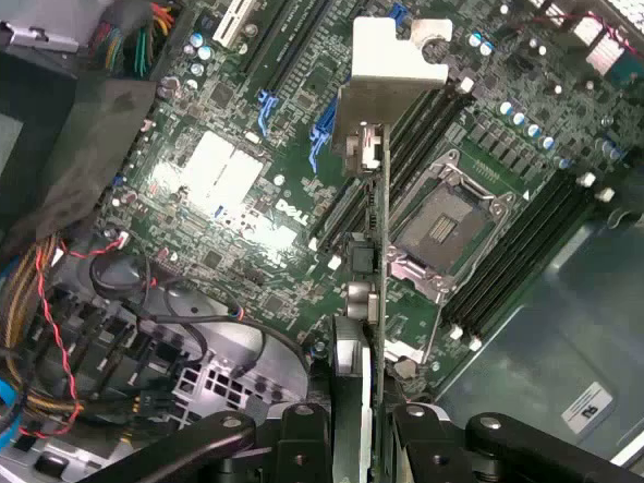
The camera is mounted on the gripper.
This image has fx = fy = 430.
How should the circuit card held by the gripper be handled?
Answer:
It should be held by its edges or bracket, avoiding contact with its electronic components.
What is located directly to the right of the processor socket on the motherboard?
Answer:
A bank of black memory slots
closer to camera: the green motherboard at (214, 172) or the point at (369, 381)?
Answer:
the point at (369, 381)
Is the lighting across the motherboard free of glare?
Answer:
No, bright reflections are visible.
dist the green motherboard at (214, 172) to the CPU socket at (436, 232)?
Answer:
18.1 centimeters
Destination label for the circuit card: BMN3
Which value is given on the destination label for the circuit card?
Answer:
The destination label gives the value BMN3.
